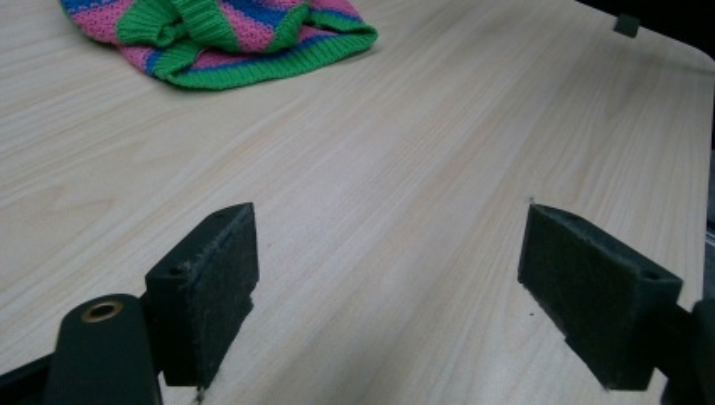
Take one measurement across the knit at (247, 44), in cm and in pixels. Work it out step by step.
Physical size ≈ 16.1 cm
Edge pixels: (113, 44), (370, 44)
Apparent size = 370 − 113 = 257 px
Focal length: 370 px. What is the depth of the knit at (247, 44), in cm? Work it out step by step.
Distance from the camera = focal length × physical size ÷ apparent size = 370 × 16.1 ÷ 257 = 23.2 cm
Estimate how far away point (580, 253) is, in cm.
6.9
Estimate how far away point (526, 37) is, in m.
0.315
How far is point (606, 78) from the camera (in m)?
0.291
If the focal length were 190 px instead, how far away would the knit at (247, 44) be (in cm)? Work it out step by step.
Distance from the camera = focal length × physical size ÷ apparent size = 190 × 16.1 ÷ 257 = 11.9 cm
